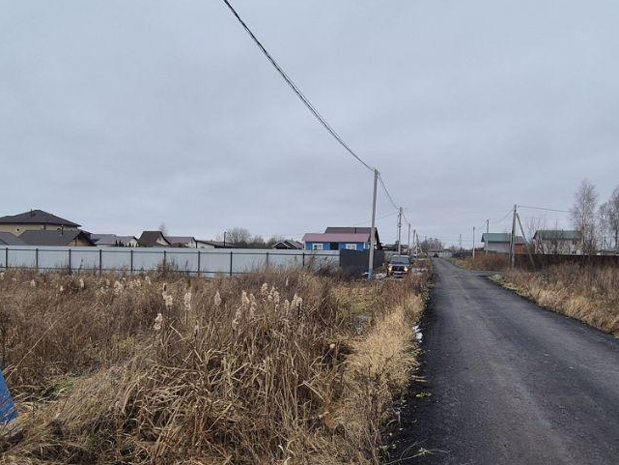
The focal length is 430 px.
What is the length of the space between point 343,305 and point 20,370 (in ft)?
23.7

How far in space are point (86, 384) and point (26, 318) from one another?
112 inches

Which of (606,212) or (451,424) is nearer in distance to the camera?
(451,424)

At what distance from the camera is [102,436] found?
331cm

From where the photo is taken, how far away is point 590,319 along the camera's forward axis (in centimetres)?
1062

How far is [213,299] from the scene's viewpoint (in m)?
6.50

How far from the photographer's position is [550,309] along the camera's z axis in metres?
13.1

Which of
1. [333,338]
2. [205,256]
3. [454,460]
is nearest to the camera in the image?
[454,460]

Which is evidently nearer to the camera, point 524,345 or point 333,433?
point 333,433

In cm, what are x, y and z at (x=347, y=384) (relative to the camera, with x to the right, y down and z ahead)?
(51, 198, 523)

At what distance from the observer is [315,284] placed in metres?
10.3

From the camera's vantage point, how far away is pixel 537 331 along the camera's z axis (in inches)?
366

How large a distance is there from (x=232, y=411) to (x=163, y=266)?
16111 millimetres

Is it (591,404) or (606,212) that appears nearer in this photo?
(591,404)

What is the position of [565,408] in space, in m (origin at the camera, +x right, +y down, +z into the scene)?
(2.93, 2.03, 4.44)

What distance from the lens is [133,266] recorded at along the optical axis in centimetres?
2603

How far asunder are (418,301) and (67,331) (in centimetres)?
1004

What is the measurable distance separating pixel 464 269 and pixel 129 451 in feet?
160

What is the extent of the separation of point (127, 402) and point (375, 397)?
98.2 inches

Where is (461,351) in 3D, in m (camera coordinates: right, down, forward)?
(2.79, 2.22, 7.36)

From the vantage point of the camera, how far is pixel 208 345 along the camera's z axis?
4.50 m

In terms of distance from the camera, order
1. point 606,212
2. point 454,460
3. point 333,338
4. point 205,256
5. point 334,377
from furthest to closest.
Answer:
point 606,212 > point 205,256 > point 333,338 > point 334,377 > point 454,460

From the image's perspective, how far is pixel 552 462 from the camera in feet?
10.5
